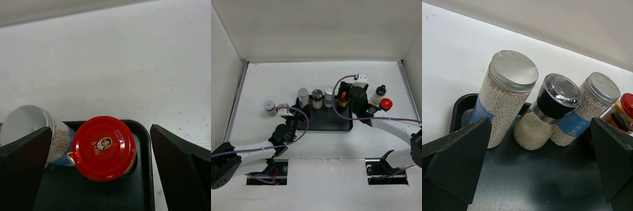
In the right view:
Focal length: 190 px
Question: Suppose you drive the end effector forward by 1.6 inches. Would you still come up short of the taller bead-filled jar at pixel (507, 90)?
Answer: yes

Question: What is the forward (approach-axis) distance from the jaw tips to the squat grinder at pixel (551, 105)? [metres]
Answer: 0.079 metres or so.

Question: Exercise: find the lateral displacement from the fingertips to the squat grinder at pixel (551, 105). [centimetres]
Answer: Something like 1.3 centimetres right.

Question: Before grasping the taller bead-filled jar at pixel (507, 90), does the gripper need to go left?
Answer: yes

